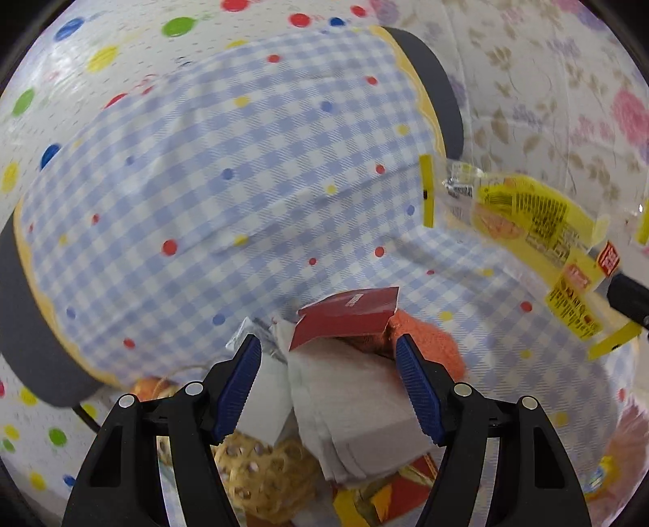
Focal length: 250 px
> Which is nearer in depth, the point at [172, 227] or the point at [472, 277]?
The point at [172, 227]
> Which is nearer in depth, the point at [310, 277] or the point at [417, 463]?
The point at [417, 463]
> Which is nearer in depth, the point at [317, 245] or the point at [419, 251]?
The point at [317, 245]
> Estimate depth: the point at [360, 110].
24.6 cm
